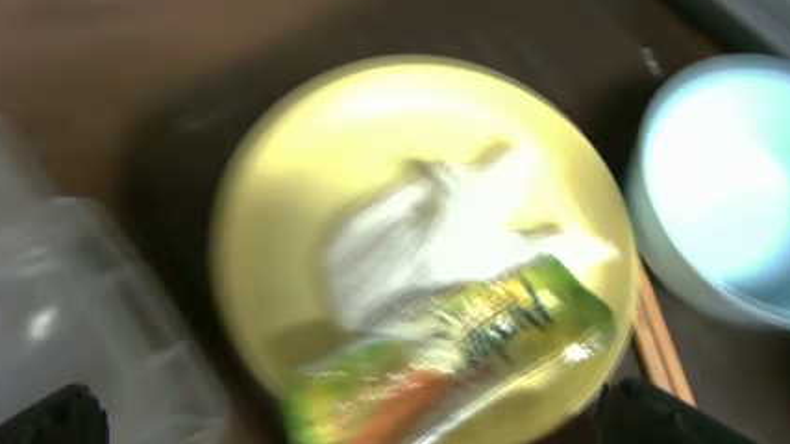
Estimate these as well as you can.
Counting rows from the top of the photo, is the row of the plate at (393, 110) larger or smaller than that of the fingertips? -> Smaller.
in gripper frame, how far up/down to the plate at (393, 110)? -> Down: 21mm.
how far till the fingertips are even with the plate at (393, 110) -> 224mm.
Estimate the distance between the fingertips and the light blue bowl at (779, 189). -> 294mm.
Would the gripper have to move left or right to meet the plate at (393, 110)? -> Right.
